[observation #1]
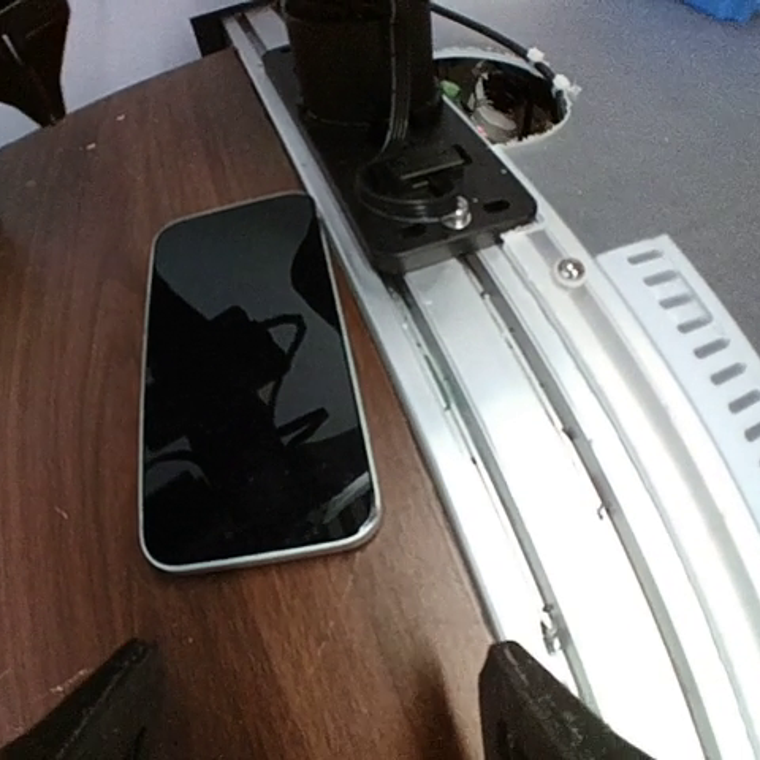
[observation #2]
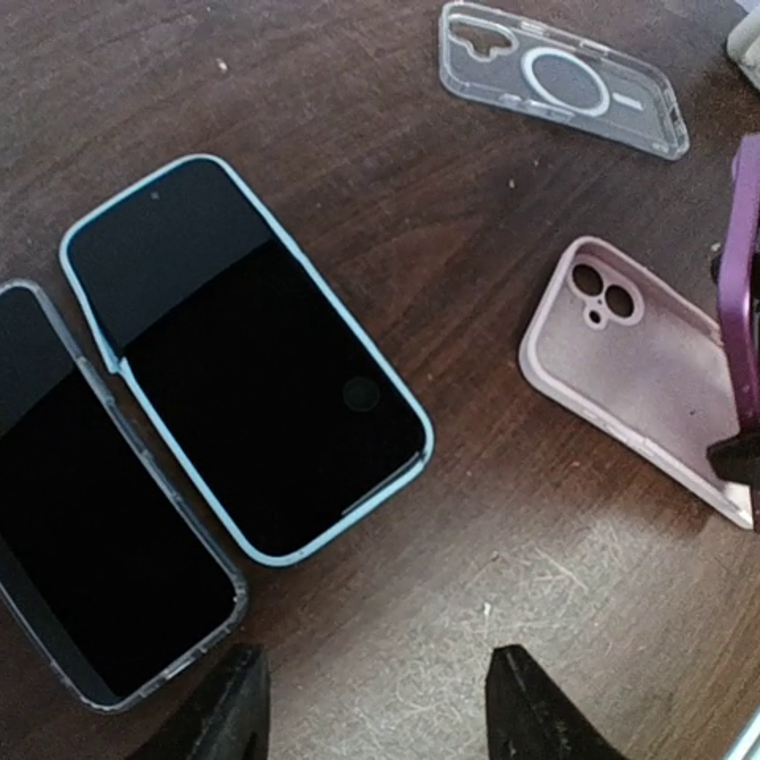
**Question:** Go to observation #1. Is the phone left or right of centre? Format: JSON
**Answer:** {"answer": "left"}

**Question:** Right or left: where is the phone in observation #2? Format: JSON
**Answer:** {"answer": "right"}

